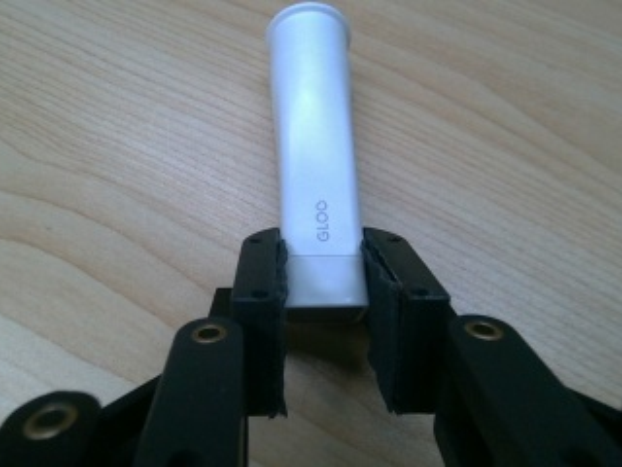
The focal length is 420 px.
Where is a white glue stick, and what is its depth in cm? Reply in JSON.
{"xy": [317, 166], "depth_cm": 8.7}
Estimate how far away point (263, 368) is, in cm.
7.0
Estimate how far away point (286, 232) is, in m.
0.085
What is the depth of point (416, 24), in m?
0.156
